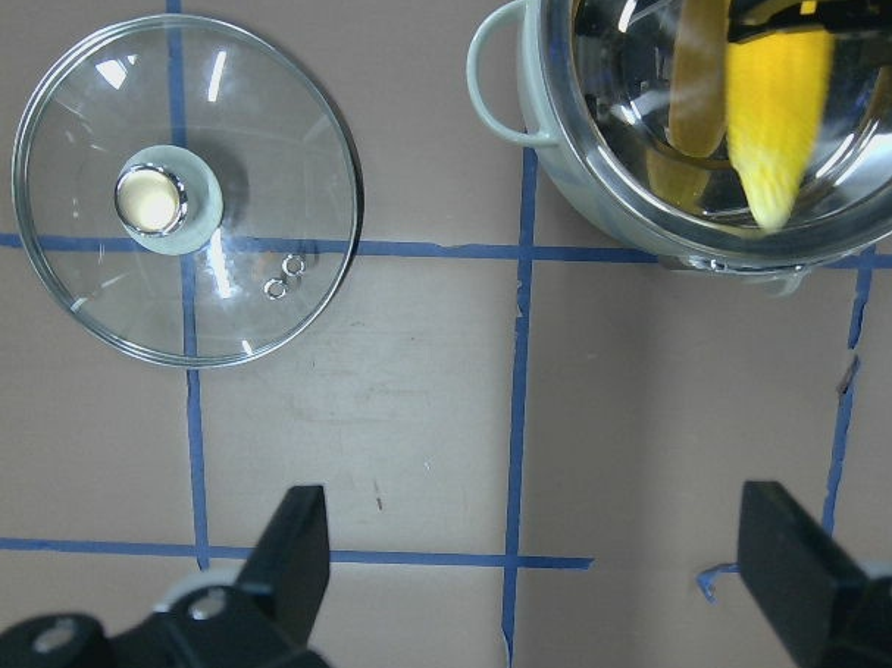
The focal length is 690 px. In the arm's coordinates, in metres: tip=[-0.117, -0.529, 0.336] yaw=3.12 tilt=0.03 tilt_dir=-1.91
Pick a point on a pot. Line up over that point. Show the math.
Pot: at (598, 65)
Where the gripper would land: (505, 305)
Offset right in the image ≈ 0.059 m
Offset up in the image ≈ 0.154 m
Image right, in the arm's axes = (cos(yaw), sin(yaw)) = (cos(3.12), sin(3.12)) = (-1.000, 0.022)
Image up, in the arm's axes = (-sin(yaw), cos(yaw)) = (-0.022, -1.000)
Move = offset right × image right + offset up × image up = 0.059 × (-1.000, 0.022) + 0.154 × (-0.022, -1.000) = (-0.062, -0.153) m
Goal = tip + move = (-0.117, -0.529) + (-0.062, -0.153) = (-0.179, -0.682) m
Distance to move = √((-0.062)² + (-0.153)²) = 0.165 m
Lined up to begin with (within 0.02 m)? 0.165 ≥ 0.02, so no
